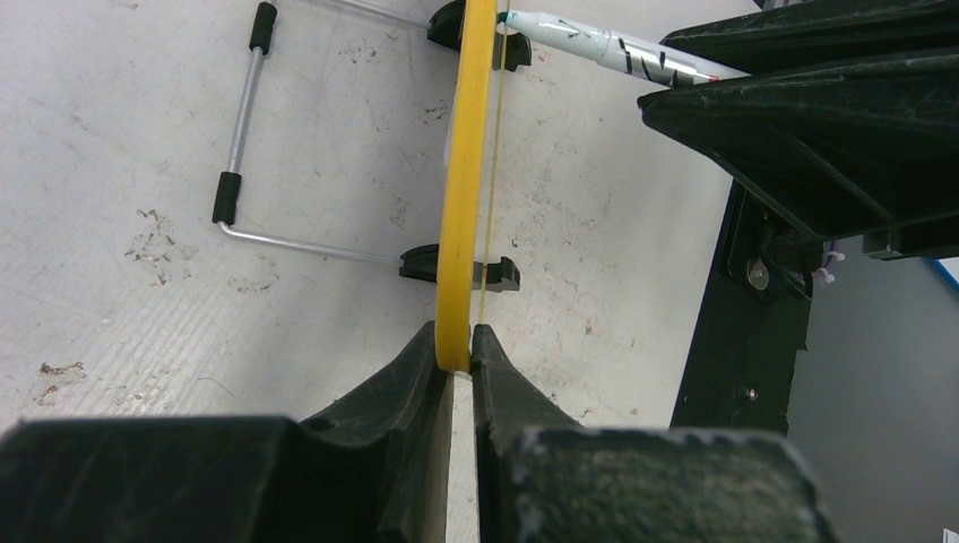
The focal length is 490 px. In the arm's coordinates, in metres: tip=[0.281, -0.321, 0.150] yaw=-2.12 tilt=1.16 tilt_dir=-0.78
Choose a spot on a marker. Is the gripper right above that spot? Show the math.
Marker: pixel (630, 55)
Spot straight below the gripper: (353, 355)
Offset right in the image ≈ 0.029 m
Offset up in the image ≈ 0.075 m
Image right, in the arm's axes = (cos(yaw), sin(yaw)) = (cos(-2.12), sin(-2.12)) = (-0.522, -0.853)
Image up, in the arm's axes = (-sin(yaw), cos(yaw)) = (0.853, -0.522)
Move = offset right × image right + offset up × image up = 0.029 × (-0.522, -0.853) + 0.075 × (0.853, -0.522) = (0.049, -0.064) m
Target = tip + move = (0.281, -0.321) + (0.049, -0.064) = (0.330, -0.385) m
Length of the move = √(0.049² + (-0.064)²) = 0.081 m
Lined up (within 0.02 m)? 0.081 ≥ 0.02, so no
